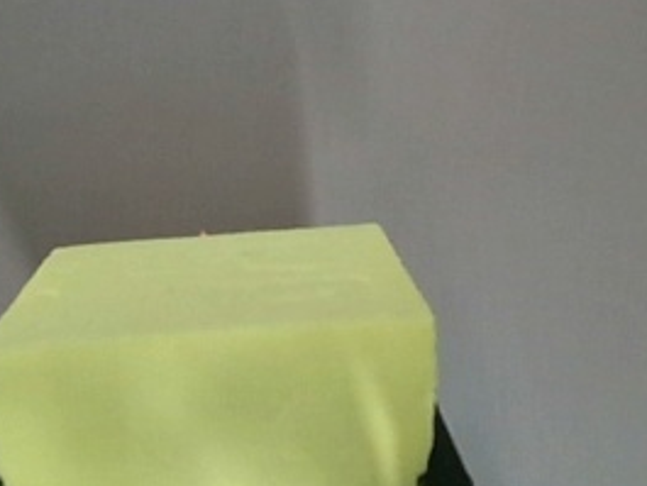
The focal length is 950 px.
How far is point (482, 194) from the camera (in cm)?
23.4
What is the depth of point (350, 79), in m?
0.228
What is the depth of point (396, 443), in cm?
12.9
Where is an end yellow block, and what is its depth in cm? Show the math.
Pixel: (203, 409)
Edge pixels: (2, 479), (426, 452)
Size in pixels = √((426 − 2)² + (479 − 452)²) = 425 px
True size ≈ 5.9 cm
Depth = focal length × true size ÷ size in pixels = 950 × 5.9 ÷ 425 = 13.2 cm
